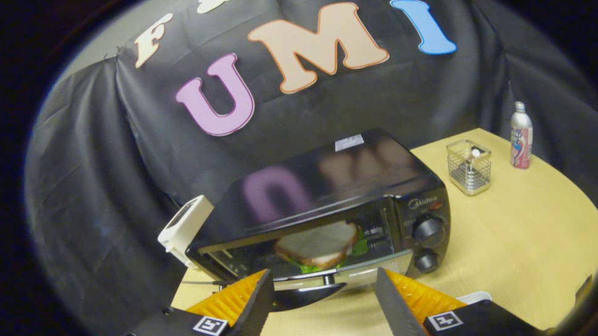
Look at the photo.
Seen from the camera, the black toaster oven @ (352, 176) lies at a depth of 9.0 inches.
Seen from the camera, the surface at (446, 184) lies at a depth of 15.7 inches.
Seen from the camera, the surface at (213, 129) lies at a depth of 27.7 inches.
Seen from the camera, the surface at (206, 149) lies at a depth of 29.2 inches.
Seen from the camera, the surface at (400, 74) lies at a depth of 20.9 inches.
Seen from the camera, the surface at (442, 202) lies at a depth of 6.3 inches.
